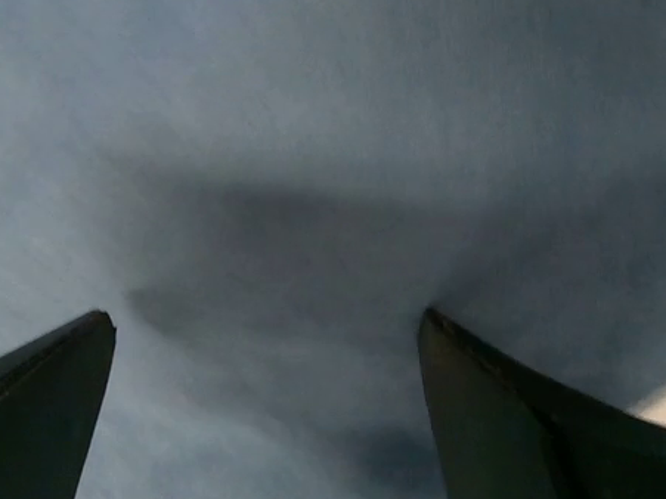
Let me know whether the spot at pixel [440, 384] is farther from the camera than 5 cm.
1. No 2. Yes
2
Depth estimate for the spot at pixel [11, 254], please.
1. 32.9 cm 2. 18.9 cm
2
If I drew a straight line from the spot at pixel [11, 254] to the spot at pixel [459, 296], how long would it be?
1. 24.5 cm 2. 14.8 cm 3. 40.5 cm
2
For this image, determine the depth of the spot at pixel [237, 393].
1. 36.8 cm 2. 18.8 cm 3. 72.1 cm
2
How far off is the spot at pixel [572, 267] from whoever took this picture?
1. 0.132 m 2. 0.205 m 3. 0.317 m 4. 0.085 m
1
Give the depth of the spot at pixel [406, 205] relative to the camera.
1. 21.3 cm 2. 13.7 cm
2
